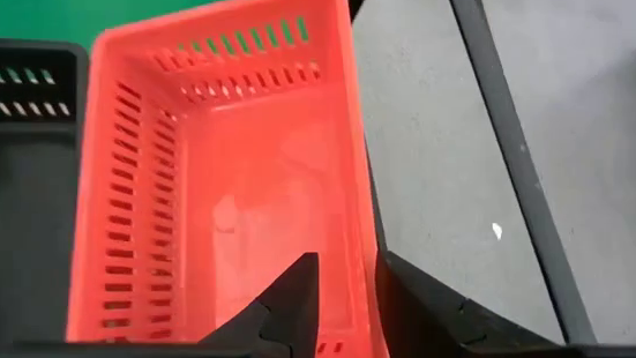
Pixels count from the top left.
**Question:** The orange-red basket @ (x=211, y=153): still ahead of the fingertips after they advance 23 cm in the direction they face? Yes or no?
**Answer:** no

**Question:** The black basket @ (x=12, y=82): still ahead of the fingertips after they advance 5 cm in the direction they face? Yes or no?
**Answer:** yes

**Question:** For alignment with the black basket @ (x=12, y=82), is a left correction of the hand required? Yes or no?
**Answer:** yes

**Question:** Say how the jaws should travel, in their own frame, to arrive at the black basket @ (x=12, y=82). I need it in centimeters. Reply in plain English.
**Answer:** Using the gripper's own axes, the move from the fingertips to the black basket @ (x=12, y=82) is 15.6 cm to the left, 4.8 cm up and 9.4 cm forward.

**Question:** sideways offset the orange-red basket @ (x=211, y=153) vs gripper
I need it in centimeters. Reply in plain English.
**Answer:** The left/right gap between the gripper fingers and the orange-red basket @ (x=211, y=153) measures 6.5 cm to the left.

